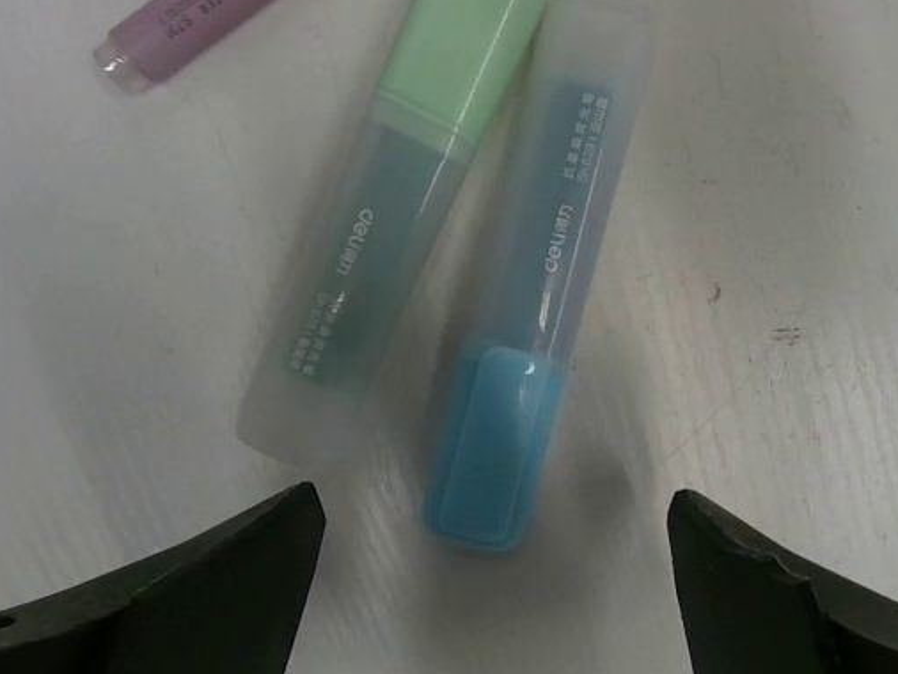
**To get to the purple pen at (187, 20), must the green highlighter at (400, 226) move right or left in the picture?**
Left

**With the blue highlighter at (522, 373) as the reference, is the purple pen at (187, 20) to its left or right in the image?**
Left

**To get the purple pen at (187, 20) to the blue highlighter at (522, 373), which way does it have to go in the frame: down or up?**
Down

